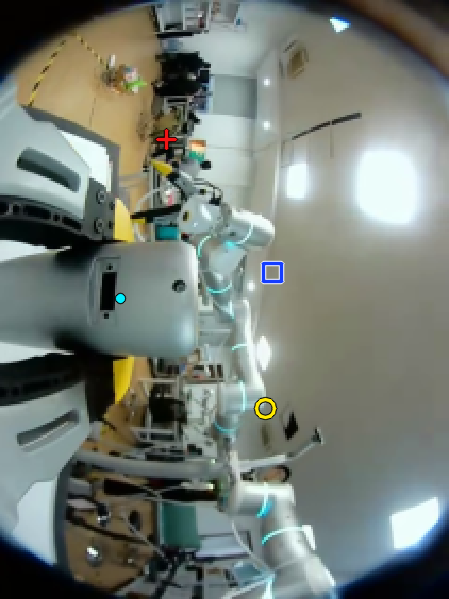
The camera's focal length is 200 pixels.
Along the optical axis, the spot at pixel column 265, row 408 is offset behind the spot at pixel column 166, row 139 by 1.4 m.
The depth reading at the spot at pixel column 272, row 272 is 3.9 m.
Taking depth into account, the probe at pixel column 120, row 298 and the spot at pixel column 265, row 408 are 4.7 m apart.
